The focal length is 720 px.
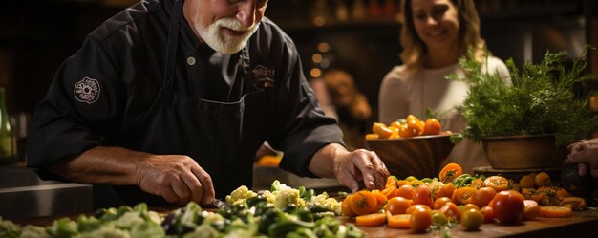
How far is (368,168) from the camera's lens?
2.39 meters

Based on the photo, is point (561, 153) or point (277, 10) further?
point (277, 10)

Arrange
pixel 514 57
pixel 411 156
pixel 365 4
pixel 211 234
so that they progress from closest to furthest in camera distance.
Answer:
pixel 211 234
pixel 411 156
pixel 514 57
pixel 365 4

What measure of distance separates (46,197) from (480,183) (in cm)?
204

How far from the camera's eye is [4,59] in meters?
7.03

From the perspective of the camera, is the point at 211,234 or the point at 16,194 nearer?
the point at 211,234

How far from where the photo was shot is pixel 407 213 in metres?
2.01

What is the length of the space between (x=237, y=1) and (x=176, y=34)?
299 millimetres

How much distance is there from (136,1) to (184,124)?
4741 mm

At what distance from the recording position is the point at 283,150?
3.04m

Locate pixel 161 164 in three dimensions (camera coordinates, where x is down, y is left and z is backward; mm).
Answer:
(140, 419, -2203)

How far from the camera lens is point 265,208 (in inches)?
72.2

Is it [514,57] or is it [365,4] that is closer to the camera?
[514,57]

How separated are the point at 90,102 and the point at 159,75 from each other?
0.29m

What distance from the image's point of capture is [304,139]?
2920 mm

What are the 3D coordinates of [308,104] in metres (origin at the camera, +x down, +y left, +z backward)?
(-0.06, -0.04, -3.04)

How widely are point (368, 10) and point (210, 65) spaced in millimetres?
5326

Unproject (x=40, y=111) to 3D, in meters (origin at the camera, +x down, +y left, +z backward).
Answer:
(-0.03, 0.90, -2.51)

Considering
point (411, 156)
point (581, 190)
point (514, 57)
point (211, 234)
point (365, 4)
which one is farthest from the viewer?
point (365, 4)

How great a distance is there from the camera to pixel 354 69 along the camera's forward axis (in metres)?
8.72

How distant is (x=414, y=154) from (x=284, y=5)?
5.60 metres

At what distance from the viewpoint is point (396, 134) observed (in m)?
2.95

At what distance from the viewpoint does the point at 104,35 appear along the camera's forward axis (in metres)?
2.61
